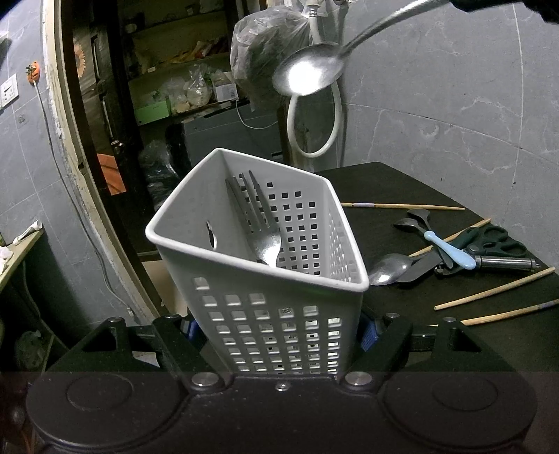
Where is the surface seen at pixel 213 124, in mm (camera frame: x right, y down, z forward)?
(-305, -502, 1007)

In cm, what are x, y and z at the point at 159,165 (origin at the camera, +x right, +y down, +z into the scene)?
(-83.5, -50.9, 154.5)

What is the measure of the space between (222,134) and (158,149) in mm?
813

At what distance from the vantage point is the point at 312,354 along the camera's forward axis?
11.6cm

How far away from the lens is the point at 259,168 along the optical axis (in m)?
0.189

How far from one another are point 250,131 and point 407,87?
0.751m

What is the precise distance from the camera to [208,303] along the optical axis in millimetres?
102

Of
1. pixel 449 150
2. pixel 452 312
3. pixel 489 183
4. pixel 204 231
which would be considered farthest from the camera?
pixel 449 150

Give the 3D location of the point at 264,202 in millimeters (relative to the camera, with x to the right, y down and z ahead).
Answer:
(-17, -31, 202)

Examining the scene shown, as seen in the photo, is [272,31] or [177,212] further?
[272,31]

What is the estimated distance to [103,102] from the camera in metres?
1.073

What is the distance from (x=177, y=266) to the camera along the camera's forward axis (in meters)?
0.090

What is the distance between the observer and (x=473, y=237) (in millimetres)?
312

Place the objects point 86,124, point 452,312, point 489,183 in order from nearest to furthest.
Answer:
1. point 452,312
2. point 489,183
3. point 86,124

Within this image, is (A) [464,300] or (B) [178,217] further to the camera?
(A) [464,300]

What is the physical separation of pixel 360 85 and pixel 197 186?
64.4 centimetres

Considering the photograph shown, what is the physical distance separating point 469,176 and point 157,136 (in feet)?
6.309

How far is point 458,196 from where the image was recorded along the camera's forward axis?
416 mm

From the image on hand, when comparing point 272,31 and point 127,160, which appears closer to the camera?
point 272,31

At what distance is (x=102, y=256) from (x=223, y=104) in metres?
1.409

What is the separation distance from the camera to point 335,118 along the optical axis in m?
0.697

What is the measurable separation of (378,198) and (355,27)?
47.3 cm

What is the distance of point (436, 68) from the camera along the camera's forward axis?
0.342 meters
